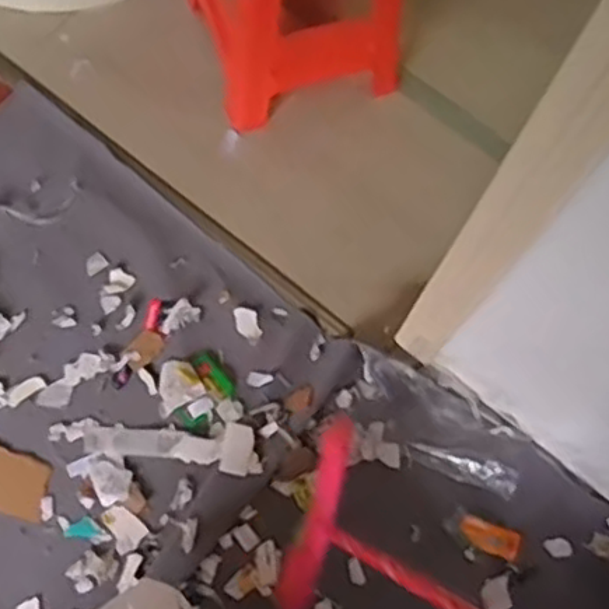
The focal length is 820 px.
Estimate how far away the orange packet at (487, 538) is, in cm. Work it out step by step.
Opposite edges: (459, 525), (520, 550)
Real size ≈ 11.7 cm
Size in the image = √((520 - 459)² + (550 - 525)²) = 66 px
Distance from the camera = focal length × real size / size in the image = 820 × 11.7 / 66 = 145.4 cm
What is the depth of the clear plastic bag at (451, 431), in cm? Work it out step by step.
Opposite edges: (356, 383), (520, 473)
Real size ≈ 33.1 cm
Size in the image = √((520 - 356)² + (473 - 383)²) = 187 px
Distance from the camera = focal length × real size / size in the image = 820 × 33.1 / 187 = 145.1 cm
